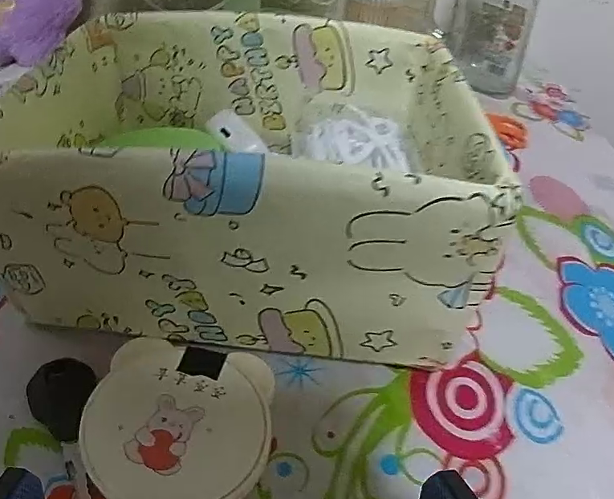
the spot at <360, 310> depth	179 mm
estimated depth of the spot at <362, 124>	259 mm
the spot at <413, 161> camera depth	247 mm
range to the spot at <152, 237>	154 mm
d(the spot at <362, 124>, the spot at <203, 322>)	138 mm
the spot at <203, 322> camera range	190 mm
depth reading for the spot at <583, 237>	302 mm
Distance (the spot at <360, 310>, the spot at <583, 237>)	214 mm
